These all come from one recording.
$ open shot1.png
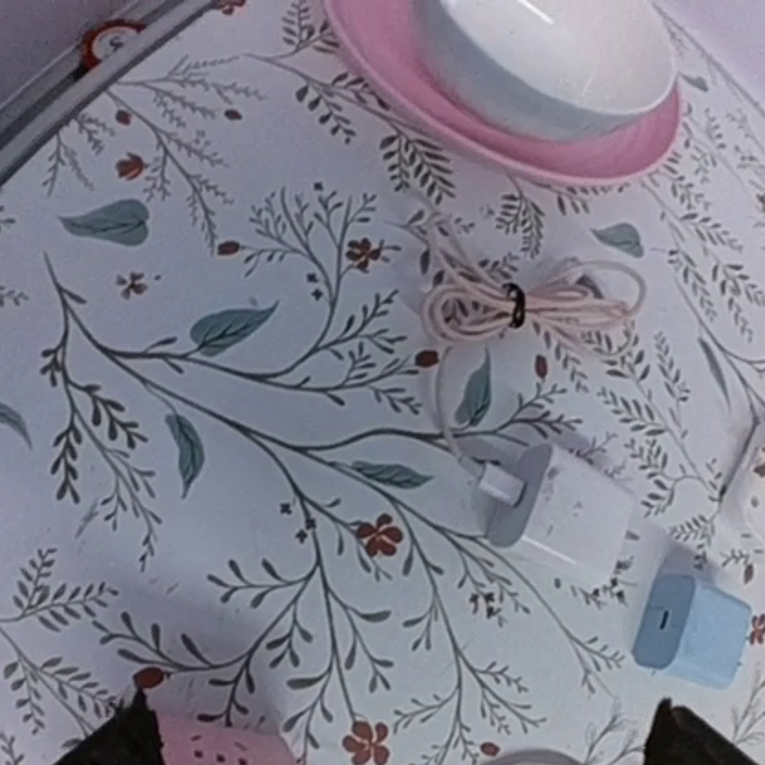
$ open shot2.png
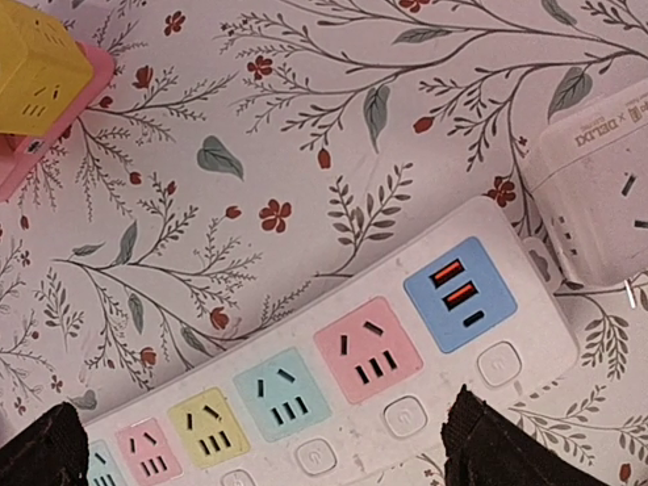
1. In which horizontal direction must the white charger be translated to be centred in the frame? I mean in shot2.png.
left
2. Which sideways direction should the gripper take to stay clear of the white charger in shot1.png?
left
